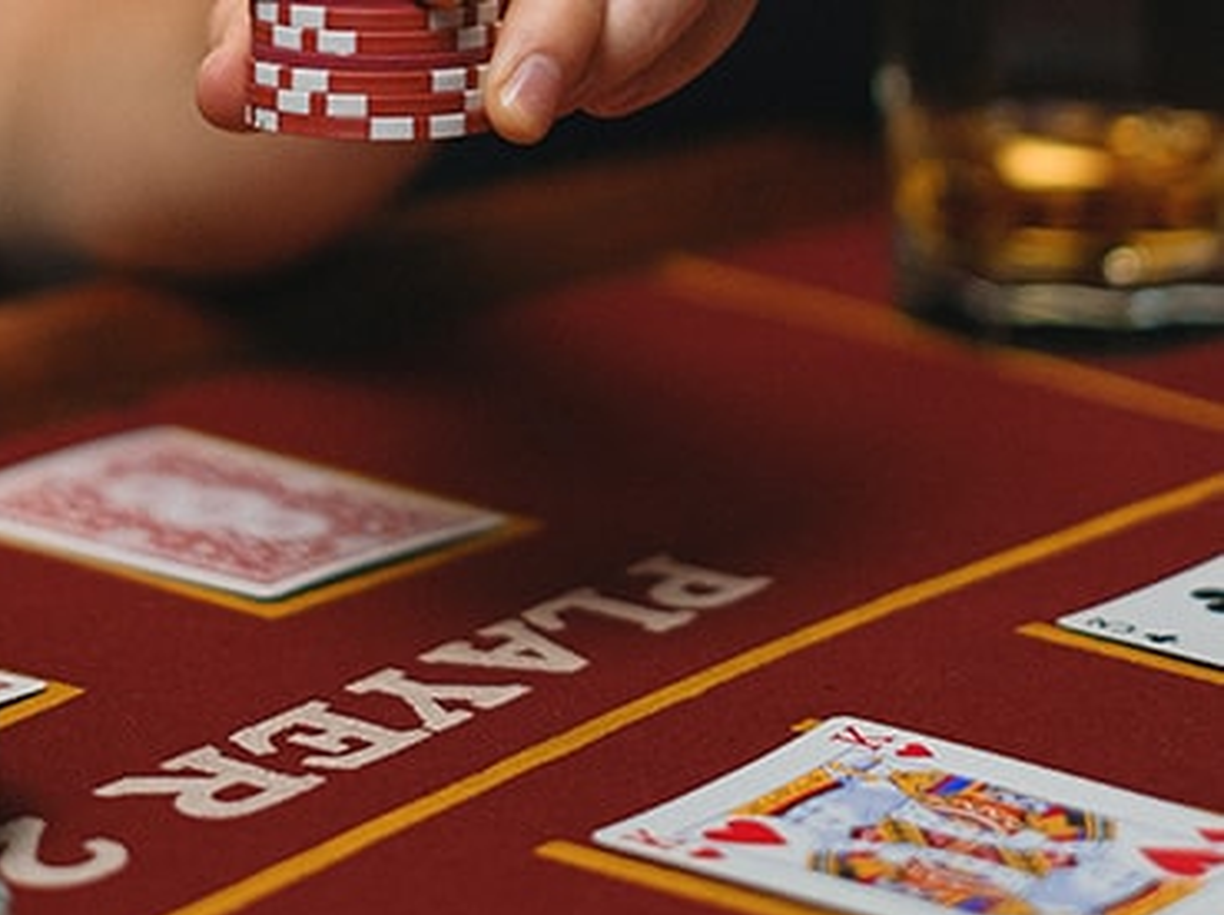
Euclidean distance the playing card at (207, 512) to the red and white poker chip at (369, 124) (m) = 0.13
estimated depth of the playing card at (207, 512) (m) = 0.86
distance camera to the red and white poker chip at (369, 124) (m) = 0.74
